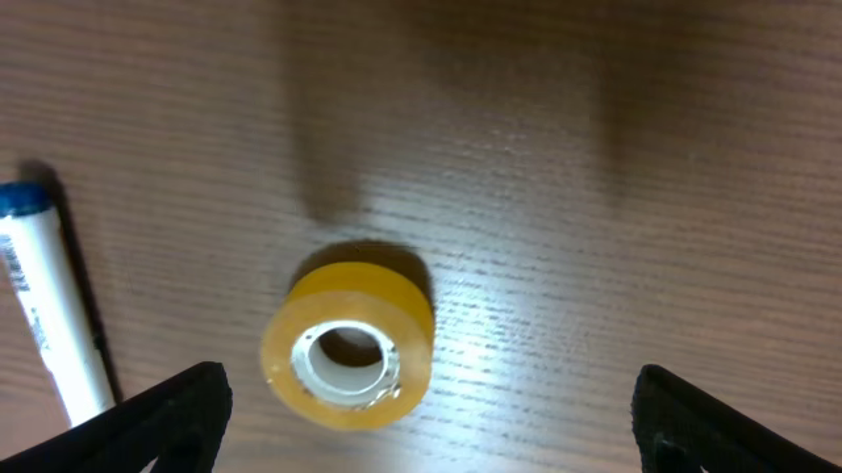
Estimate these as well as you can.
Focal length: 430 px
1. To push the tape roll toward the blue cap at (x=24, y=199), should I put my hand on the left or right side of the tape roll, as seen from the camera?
right
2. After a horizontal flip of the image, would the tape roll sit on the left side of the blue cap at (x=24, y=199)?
yes
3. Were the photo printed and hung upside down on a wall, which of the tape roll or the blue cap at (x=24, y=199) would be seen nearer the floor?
the blue cap
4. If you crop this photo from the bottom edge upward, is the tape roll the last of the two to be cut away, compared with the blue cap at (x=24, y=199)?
no
